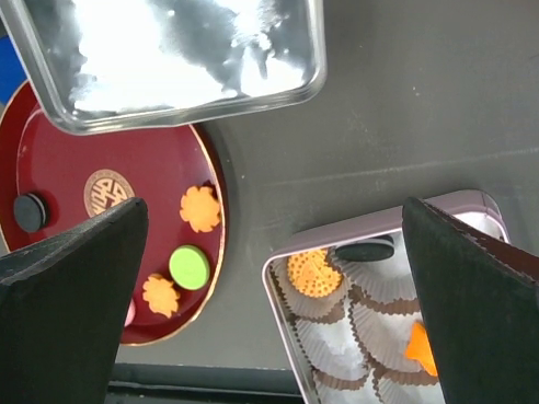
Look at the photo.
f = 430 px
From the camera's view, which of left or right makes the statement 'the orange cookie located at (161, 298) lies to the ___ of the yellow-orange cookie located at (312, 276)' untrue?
right

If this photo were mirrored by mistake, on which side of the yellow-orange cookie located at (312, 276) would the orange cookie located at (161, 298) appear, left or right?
right

